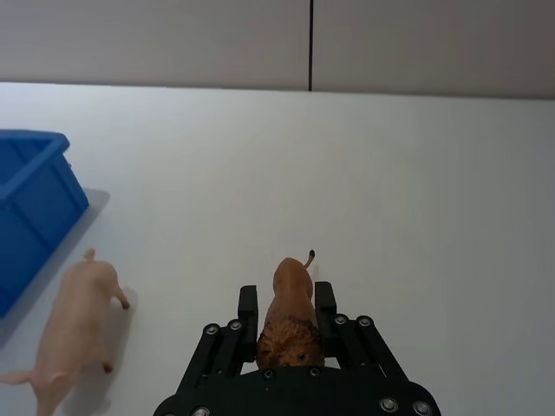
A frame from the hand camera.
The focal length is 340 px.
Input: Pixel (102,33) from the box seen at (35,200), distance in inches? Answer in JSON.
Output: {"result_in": 12.9}
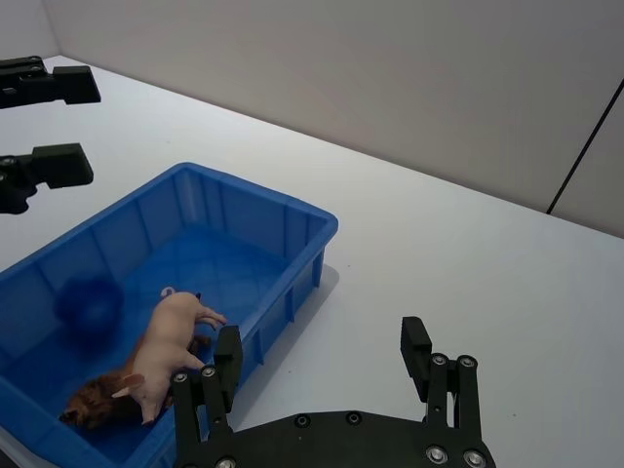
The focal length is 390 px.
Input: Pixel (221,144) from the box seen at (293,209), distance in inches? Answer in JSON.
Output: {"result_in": 10.5}
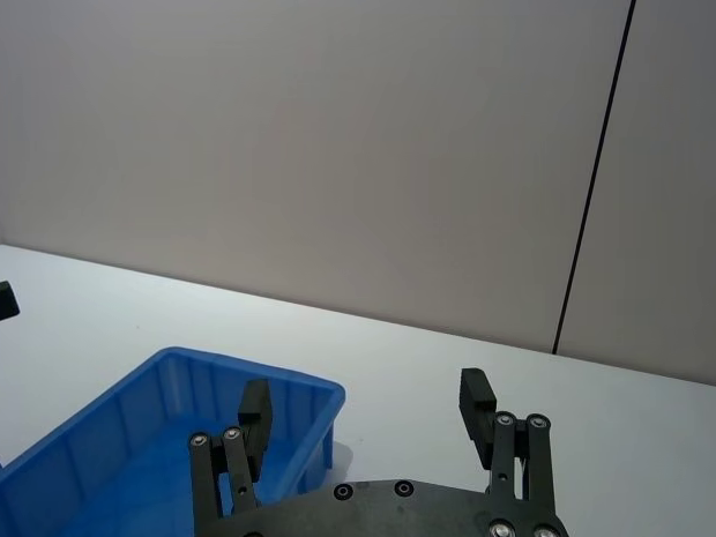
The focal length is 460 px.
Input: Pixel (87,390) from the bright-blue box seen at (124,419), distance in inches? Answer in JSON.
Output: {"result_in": 5.2}
